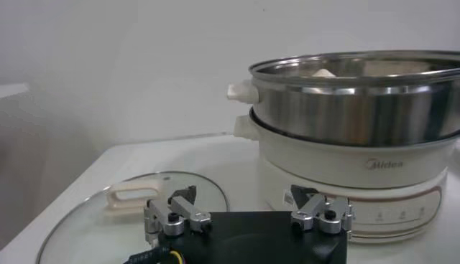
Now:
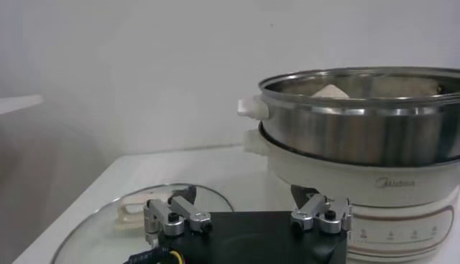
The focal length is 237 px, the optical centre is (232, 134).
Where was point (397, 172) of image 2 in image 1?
[387, 152]
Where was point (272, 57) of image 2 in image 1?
[264, 42]
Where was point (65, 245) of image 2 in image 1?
[54, 233]
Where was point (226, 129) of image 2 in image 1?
[219, 117]
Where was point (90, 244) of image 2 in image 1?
[80, 232]
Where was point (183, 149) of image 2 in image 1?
[175, 138]
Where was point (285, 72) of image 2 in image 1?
[277, 57]
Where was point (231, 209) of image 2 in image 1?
[224, 198]
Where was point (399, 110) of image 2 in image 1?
[389, 89]
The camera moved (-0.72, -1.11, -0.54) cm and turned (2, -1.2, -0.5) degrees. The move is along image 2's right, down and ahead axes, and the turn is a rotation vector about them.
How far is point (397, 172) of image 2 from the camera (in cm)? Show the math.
In image 1: (387, 152)
Lens distortion: small
Corrected for the turn = (387, 152) rotated by (-2, 1.2, 0.5) degrees = (395, 162)
Shift in y = 162 - 172 = -10 px
Pixels from centre = 162 - 134 = 28 px
Depth = (focal length · move down - pixels from centre · move ahead) / shift = (237 · (-1.11) - 28 · (-0.54)) / (-10) = (-263.07 - (-15.12)) / (-10) = -247.95 / (-10) = 24.8 cm
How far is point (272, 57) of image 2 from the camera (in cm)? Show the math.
In image 1: (264, 42)
Lens distortion: small
Corrected for the turn = (264, 42) rotated by (-2, 1.2, 0.5) degrees = (269, 51)
Shift in y = 51 - 57 = -6 px, too small to triangulate
Depth ≈ 61.7 cm
